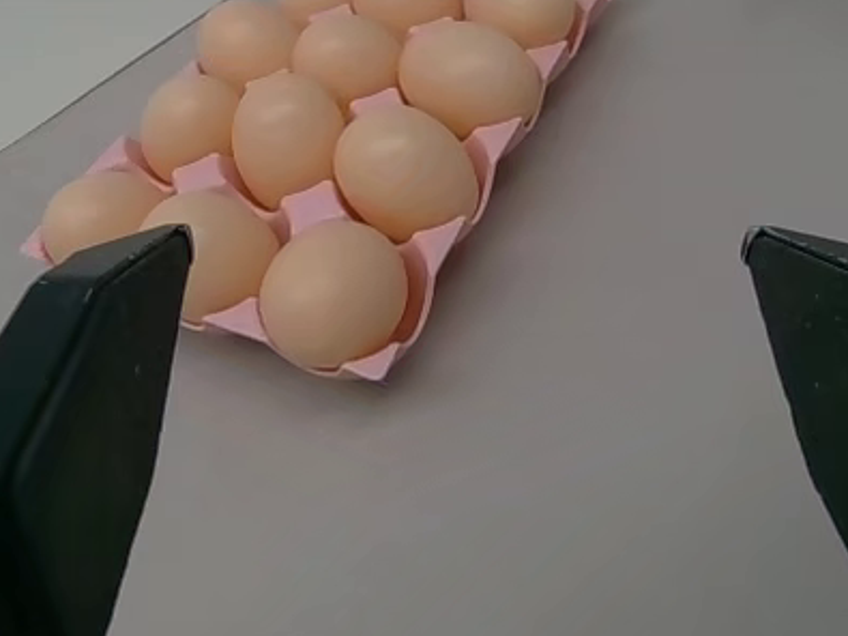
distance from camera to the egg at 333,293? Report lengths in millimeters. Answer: 222 mm.
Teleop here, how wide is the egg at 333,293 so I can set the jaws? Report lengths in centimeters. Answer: 4.1 cm wide.
